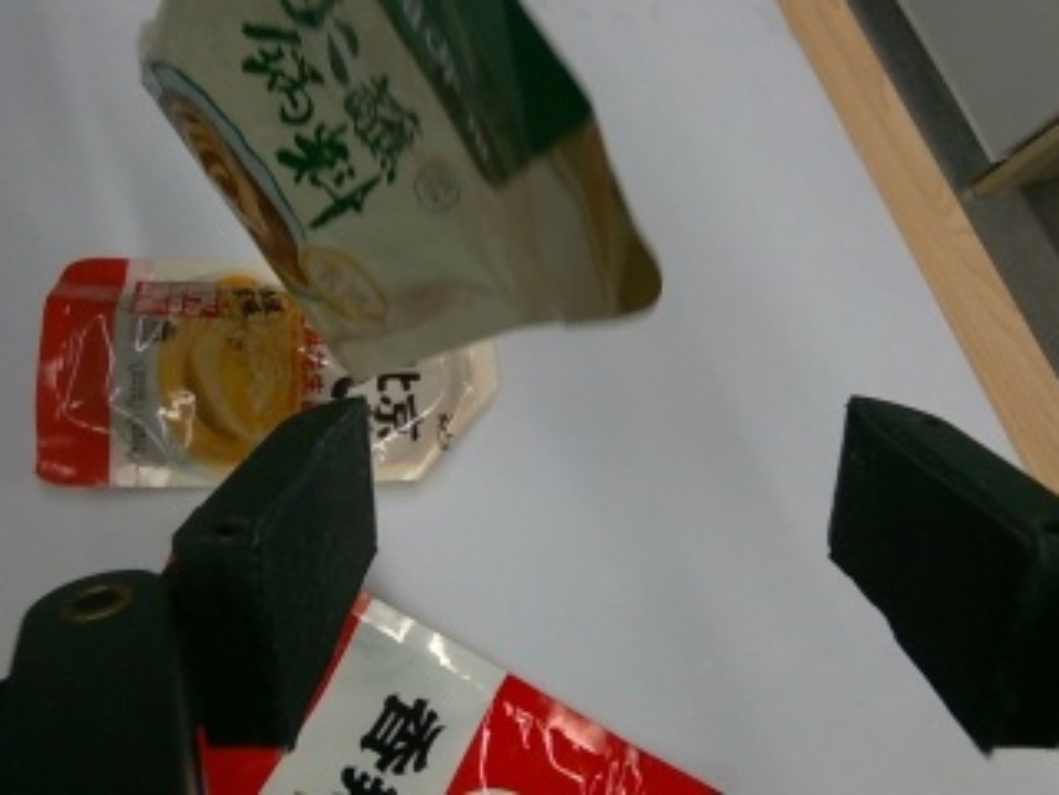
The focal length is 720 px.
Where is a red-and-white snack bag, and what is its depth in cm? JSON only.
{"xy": [183, 356], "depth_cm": 25.4}
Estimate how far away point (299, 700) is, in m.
0.073
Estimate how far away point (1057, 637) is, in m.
0.067
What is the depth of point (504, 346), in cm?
31.3
